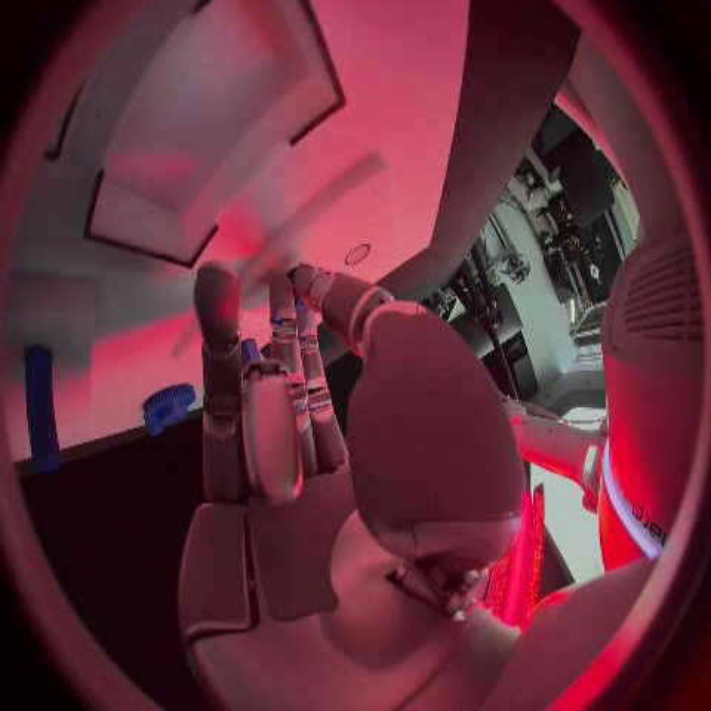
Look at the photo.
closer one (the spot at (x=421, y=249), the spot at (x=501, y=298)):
the spot at (x=421, y=249)
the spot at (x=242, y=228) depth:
7.7 centimeters
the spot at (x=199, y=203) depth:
4.3 centimeters
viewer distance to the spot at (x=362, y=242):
14.5 centimeters
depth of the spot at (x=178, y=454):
28.3 centimeters
